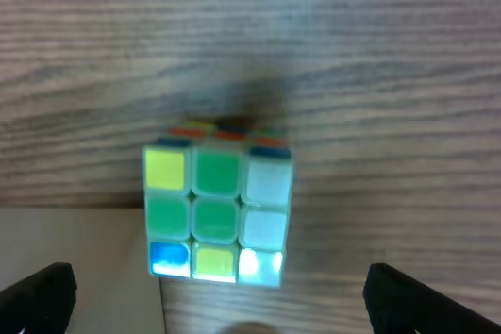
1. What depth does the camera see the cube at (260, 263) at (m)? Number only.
0.123
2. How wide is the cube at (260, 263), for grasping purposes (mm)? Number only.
17
